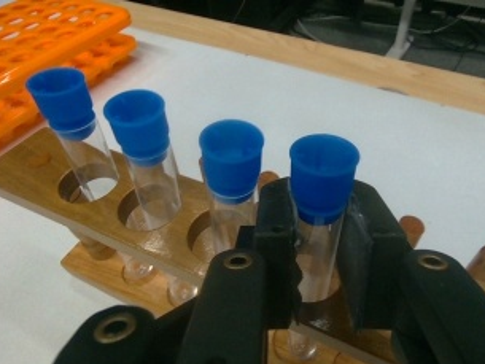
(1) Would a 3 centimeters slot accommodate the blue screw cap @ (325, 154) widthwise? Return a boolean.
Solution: true
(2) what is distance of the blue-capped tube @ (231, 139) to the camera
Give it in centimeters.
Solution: That's 8.9 centimeters.
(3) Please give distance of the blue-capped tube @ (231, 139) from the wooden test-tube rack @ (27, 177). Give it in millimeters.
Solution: Close to 98 millimeters.
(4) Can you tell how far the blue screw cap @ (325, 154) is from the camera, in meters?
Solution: 0.074 meters.
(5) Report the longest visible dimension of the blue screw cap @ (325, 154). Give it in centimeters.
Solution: 2.0 centimeters, roughly.
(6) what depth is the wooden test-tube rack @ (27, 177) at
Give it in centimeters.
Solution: Roughly 13.5 centimeters from the viewpoint.
